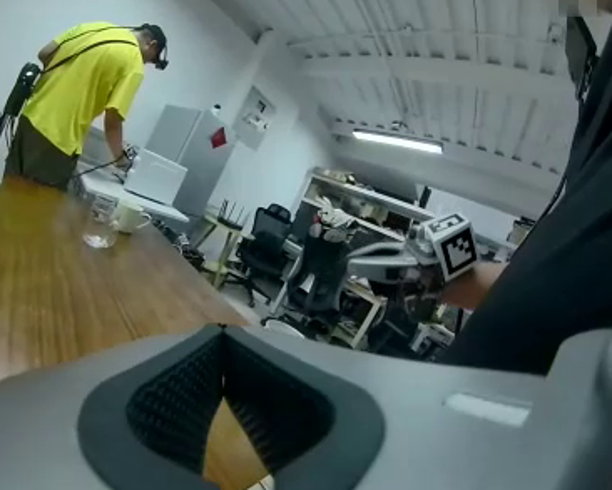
Tell me the distance from the camera to the spot at 121,102. Give it in m.
0.78 m

Compare the spot at 415,256 with the spot at 263,146: which one is closer to the camera?
the spot at 415,256

Length of the straight line joining the spot at 86,268 and the spot at 263,206? Give it in m.
3.02 m

